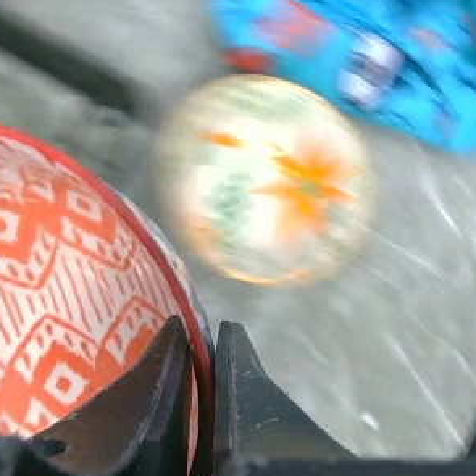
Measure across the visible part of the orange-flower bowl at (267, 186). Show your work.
Physical size ≈ 12.1 cm
Opposite edges: (265, 76), (265, 283)
Apparent size = 283 - 76 = 207 px
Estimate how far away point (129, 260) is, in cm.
15.5
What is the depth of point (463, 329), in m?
0.449
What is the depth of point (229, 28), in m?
0.386
